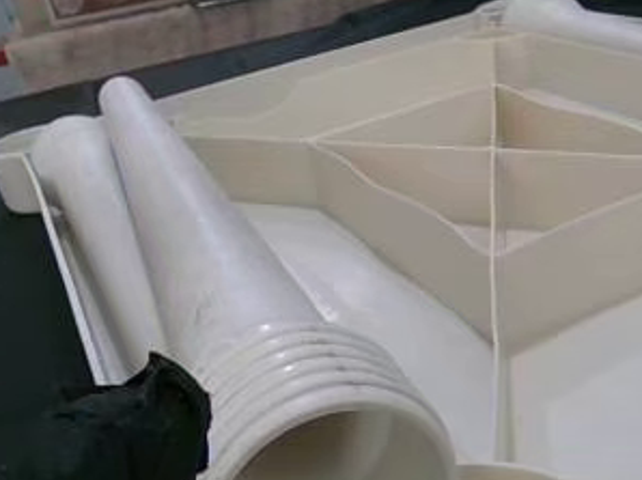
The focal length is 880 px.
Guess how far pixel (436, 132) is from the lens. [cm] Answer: 42.4
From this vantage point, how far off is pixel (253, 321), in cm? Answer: 17.4
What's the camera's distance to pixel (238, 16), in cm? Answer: 116.6
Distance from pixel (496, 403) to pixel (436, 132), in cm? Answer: 21.5
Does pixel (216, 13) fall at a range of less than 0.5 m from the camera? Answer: Nope
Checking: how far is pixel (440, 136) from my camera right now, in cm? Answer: 42.4
